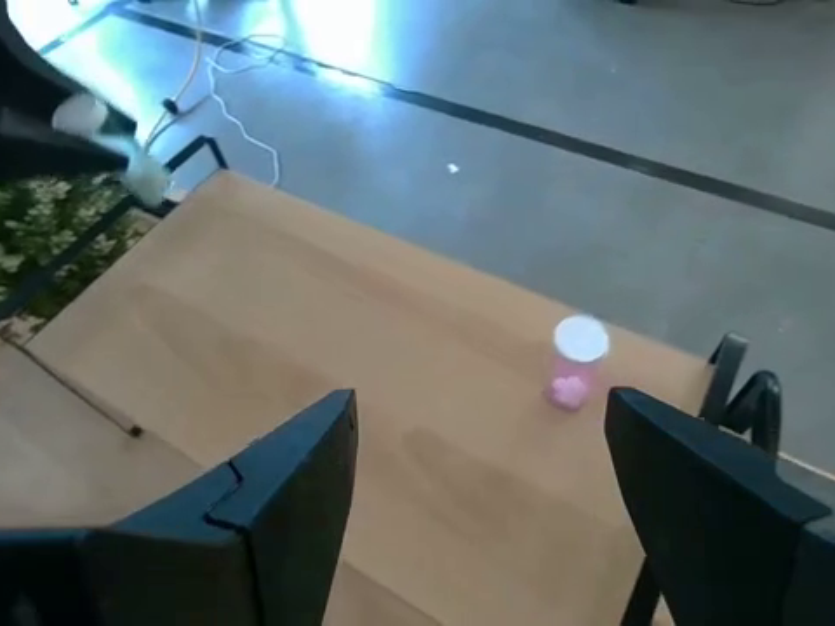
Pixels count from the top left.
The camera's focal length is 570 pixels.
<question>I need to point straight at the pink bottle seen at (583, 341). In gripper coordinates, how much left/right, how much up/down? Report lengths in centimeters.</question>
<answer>Right: 6.0cm, then down: 5.4cm.</answer>
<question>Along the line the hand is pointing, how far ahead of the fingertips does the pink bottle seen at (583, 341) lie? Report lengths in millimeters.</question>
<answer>157mm.</answer>
